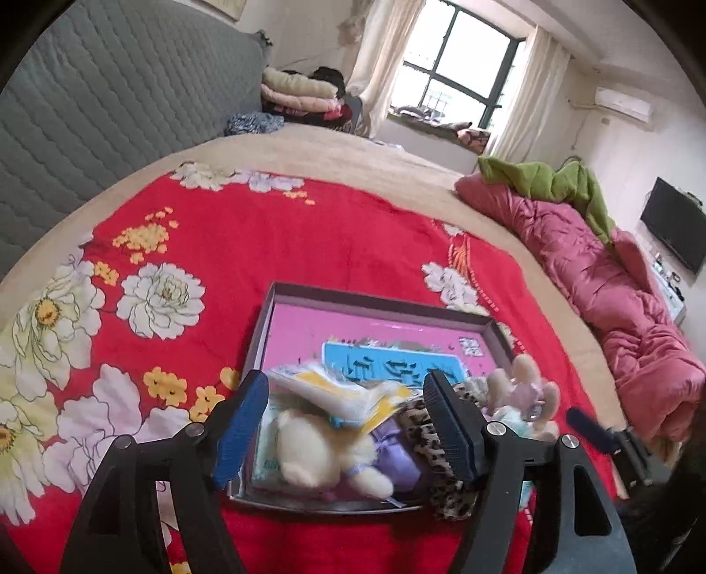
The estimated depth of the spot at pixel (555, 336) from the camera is 42 centimetres.
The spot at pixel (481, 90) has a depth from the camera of 239 centimetres.
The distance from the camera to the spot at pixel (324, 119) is 145 centimetres.
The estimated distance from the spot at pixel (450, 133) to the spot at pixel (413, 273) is 271 centimetres.
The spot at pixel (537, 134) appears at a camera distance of 209 centimetres.
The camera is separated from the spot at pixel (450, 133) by 229 centimetres.
